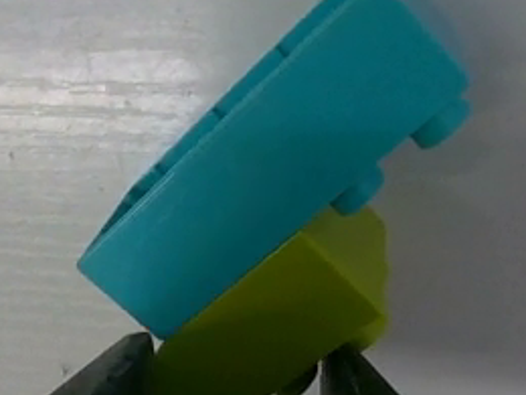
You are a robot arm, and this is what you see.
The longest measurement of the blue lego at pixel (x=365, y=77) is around 0.063 m.
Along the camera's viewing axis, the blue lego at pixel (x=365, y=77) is 0.106 m out.
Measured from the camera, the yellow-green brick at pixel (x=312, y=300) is 0.124 m away.
